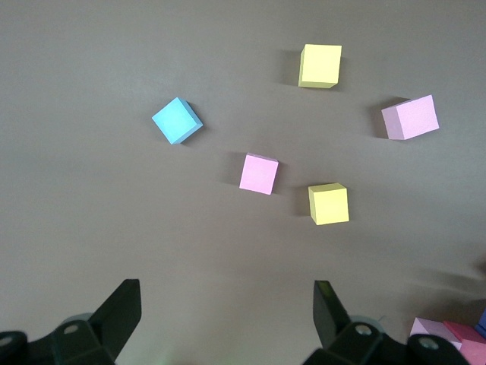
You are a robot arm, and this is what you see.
[request] With x counting up from the image's left edge, would assigning the light blue block at (178, 122)'s x to the yellow block at (320, 58) by mistake give an x that is too small or too large?
[reply] too small
[request] With the camera looking straight north, which compass direction, east or west, leads from the light blue block at (178, 122) toward the yellow block at (320, 58)?
[reply] east
[request] Reading the photo as a north-up map, which of the light blue block at (178, 122) or the yellow block at (320, 58) would you reach first when walking in from its southern edge?
[reply] the light blue block
